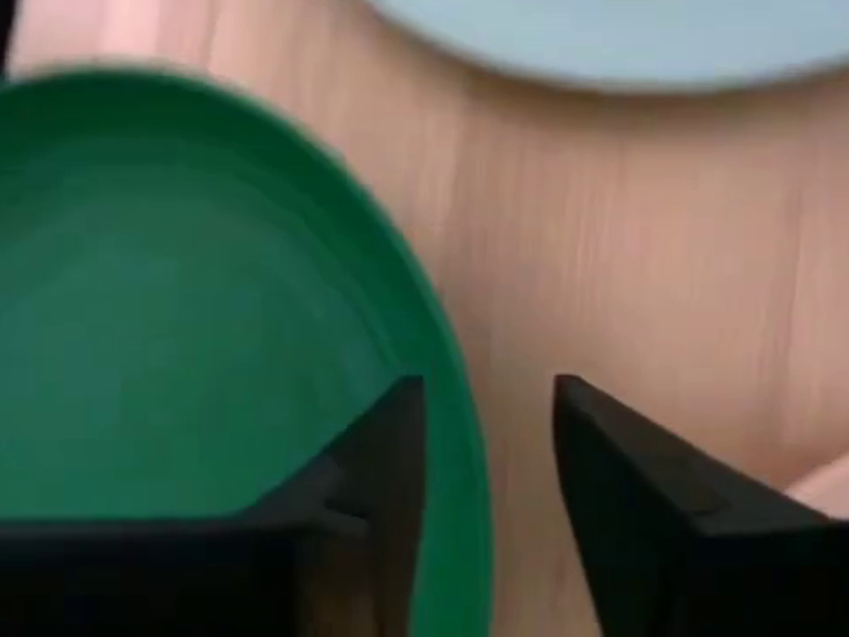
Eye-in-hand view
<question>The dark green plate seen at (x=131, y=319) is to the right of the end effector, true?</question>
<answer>no</answer>
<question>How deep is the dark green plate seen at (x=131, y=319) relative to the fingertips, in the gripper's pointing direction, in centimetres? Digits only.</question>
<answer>6.0</answer>
